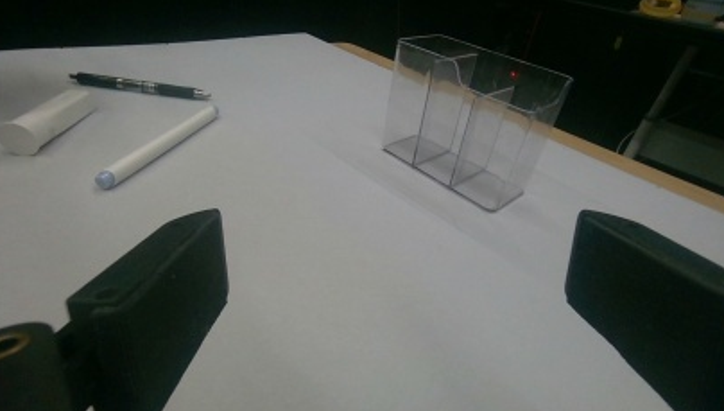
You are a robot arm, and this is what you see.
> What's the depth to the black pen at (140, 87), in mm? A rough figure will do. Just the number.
407
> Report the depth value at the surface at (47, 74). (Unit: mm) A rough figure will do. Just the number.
416
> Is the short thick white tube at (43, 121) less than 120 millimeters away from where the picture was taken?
No
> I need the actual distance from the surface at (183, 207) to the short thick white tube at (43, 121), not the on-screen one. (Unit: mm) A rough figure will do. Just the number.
148
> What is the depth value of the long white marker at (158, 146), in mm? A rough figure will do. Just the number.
310
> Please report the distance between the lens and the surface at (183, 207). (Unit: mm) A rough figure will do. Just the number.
266
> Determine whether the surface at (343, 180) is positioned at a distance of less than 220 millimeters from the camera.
No
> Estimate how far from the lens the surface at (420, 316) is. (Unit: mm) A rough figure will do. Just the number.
215
